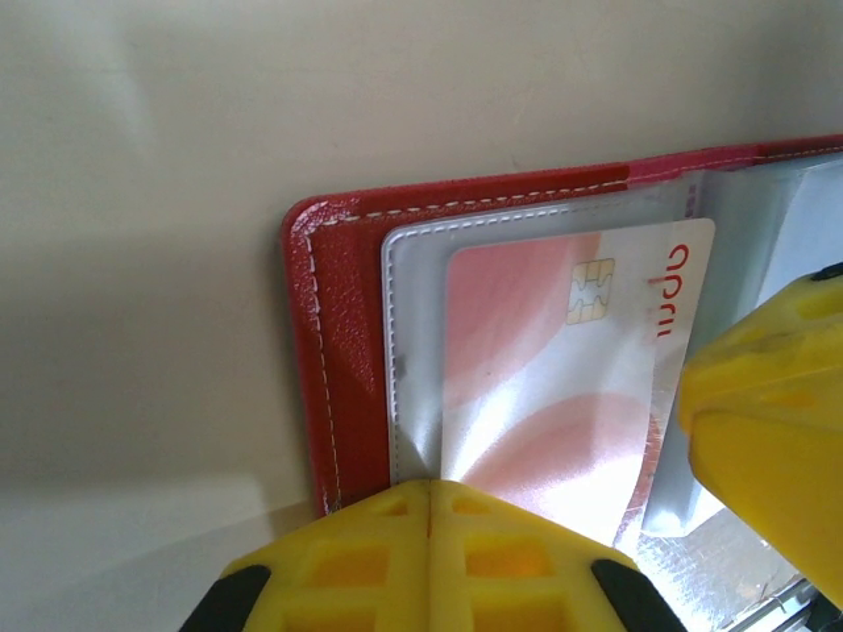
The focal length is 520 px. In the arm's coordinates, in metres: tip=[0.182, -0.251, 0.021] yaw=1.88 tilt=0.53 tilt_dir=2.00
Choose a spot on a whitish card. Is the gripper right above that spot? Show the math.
Whitish card: at (555, 381)
Where the gripper would land: (413, 486)
Gap right in the picture ≈ 0.025 m
Gap up in the picture ≈ 0.020 m
Picture right, in the arm's axes = (cos(yaw), sin(yaw)) = (cos(1.88), sin(1.88)) = (-0.304, 0.953)
Picture up, in the arm's axes = (-sin(yaw), cos(yaw)) = (-0.953, -0.304)
Move = gap right × picture right + gap up × picture up = 0.025 × (-0.304, 0.953) + 0.020 × (-0.953, -0.304) = (-0.027, 0.018) m
Target = tip + move = (0.182, -0.251) + (-0.027, 0.018) = (0.155, -0.233) m
Length of the move = √((-0.027)² + 0.018²) = 0.032 m
Lined up (within 0.02 m)? 0.032 ≥ 0.02, so no
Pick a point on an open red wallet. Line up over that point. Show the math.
Open red wallet: at (347, 356)
Where the gripper would land: (413, 486)
Gap right in the picture ≈ -0.013 m
Gap up in the picture ≈ 0.034 m
Picture right, in the arm's axes = (cos(yaw), sin(yaw)) = (cos(1.88), sin(1.88)) = (-0.304, 0.953)
Picture up, in the arm's axes = (-sin(yaw), cos(yaw)) = (-0.953, -0.304)
Move = gap right × picture right + gap up × picture up = -0.013 × (-0.304, 0.953) + 0.034 × (-0.953, -0.304) = (-0.028, -0.023) m
Target = tip + move = (0.182, -0.251) + (-0.028, -0.023) = (0.154, -0.274) m
Length of the move = √((-0.028)² + (-0.023)²) = 0.036 m
Lined up to begin with (within 0.02 m)? 0.036 ≥ 0.02, so no
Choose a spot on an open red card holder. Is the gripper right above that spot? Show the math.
Open red card holder: at (347, 328)
Where the gripper would land: (413, 486)
Gap right in the picture ≈ -0.013 m
Gap up in the picture ≈ 0.038 m
Picture right, in the arm's axes = (cos(yaw), sin(yaw)) = (cos(1.88), sin(1.88)) = (-0.304, 0.953)
Picture up, in the arm's axes = (-sin(yaw), cos(yaw)) = (-0.953, -0.304)
Move = gap right × picture right + gap up × picture up = -0.013 × (-0.304, 0.953) + 0.038 × (-0.953, -0.304) = (-0.032, -0.024) m
Target = tip + move = (0.182, -0.251) + (-0.032, -0.024) = (0.150, -0.275) m
Length of the move = √((-0.032)² + (-0.024)²) = 0.040 m
Lined up (within 0.02 m)? 0.040 ≥ 0.02, so no
